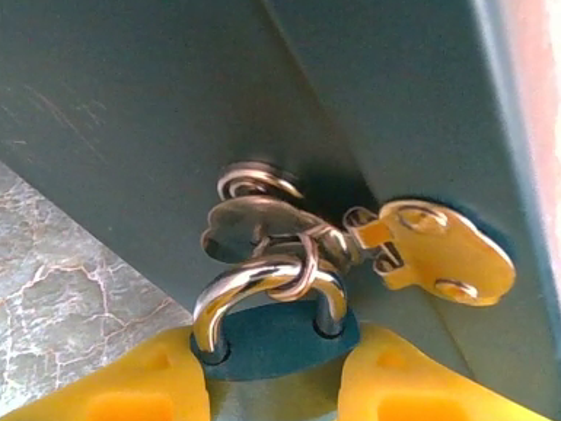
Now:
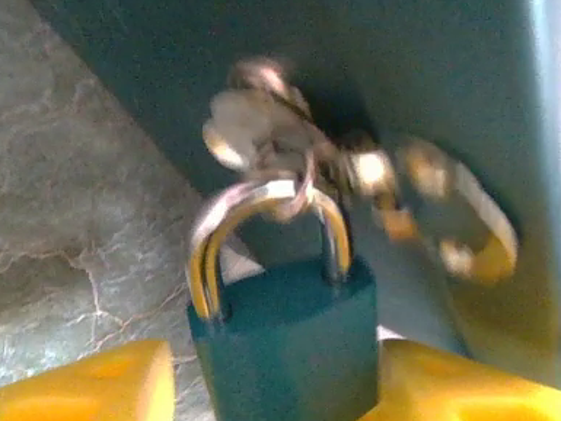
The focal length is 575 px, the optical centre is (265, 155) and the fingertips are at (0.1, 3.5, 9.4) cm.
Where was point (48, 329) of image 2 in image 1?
[71, 324]
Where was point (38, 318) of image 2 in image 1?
[64, 314]
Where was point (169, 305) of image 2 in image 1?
[159, 313]
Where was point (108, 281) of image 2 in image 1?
[114, 291]
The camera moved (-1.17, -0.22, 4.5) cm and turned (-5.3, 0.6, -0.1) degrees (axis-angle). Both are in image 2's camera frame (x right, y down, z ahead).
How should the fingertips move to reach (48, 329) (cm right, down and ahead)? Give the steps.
Match in image 1: (71, 324)
Lens distortion: small
Corrected for the turn = (71, 324) rotated by (5.3, -0.6, 0.1) degrees = (68, 268)
Disparity in y = 268 - 329 = -61 px
Pixels from centre = 268 - 155 = 113 px
Depth = (focal length * move down - pixels from centre * move ahead) / disparity = (575 * (-0.22) - 113 * 4.5) / (-61) = (-126.5 - 508.5) / (-61) = -635 / (-61) = 10.4 cm
Right of the camera = (x - centre x) * depth / focal length = (48 - 265) * 10.4 / 575 = -3.9 cm
Down from the camera = (y - centre y) * depth / focal length = (329 - 155) * 10.4 / 575 = 3.1 cm
From the fingertips = (right, down, depth) - fingertips = (-3.9, 3.1, 10.4) - (0.1, 3.5, 9.4) = (-4.0, -0.4, 1.0) cm
Would closing now pinch that exact spot? maybe
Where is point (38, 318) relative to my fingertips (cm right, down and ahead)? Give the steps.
Match in image 1: (64, 314)
Lens distortion: small
Corrected for the turn = (64, 314) rotated by (5.3, -0.6, 0.1) degrees = (61, 258)
Disparity in y = 258 - 318 = -60 px
Pixels from centre = 258 - 155 = 103 px
Depth = (focal length * move down - pixels from centre * move ahead) / disparity = (575 * (-0.22) - 103 * 4.5) / (-60) = (-126.5 - 463.5) / (-60) = -590 / (-60) = 9.8 cm
Right of the camera = (x - centre x) * depth / focal length = (38 - 265) * 9.8 / 575 = -3.9 cm
Down from the camera = (y - centre y) * depth / focal length = (318 - 155) * 9.8 / 575 = 2.8 cm
From the fingertips = (right, down, depth) - fingertips = (-3.9, 2.8, 9.8) - (0.1, 3.5, 9.4) = (-4.0, -0.7, 0.4) cm
Would closing now pinch that exact spot? maybe
